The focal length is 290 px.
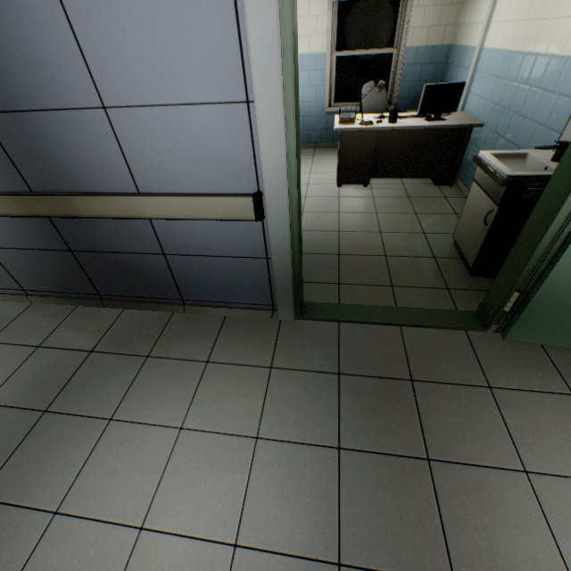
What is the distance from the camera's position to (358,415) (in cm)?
184

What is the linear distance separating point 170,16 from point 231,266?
4.62ft

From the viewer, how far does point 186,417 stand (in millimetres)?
1891

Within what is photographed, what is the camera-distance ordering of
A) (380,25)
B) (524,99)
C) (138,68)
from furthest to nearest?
(380,25) > (524,99) > (138,68)

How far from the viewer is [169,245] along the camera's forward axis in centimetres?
215

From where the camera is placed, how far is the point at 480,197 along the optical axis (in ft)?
8.50

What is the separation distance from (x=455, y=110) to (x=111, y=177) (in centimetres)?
432

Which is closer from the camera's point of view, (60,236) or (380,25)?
(60,236)

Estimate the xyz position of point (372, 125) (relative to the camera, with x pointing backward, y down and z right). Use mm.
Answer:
(-3938, -2209, 1200)

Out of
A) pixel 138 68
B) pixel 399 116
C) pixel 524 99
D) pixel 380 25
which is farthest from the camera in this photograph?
pixel 380 25

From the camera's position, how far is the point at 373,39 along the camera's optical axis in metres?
5.08

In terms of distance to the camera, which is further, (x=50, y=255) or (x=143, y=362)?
(x=50, y=255)

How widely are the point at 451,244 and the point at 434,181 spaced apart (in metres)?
1.69

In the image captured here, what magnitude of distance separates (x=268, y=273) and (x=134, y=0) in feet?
5.21

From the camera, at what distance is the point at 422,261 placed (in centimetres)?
300

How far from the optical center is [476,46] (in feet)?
12.8

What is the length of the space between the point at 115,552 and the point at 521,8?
568 cm

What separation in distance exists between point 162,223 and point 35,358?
1.59 meters

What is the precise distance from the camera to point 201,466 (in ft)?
5.47

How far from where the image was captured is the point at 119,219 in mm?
2059

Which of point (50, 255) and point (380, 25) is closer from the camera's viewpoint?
point (50, 255)

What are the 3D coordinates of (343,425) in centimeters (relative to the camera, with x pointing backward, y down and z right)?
(-180, 88, 37)

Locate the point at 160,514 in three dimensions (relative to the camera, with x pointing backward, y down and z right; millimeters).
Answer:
(-1506, 1207, -661)
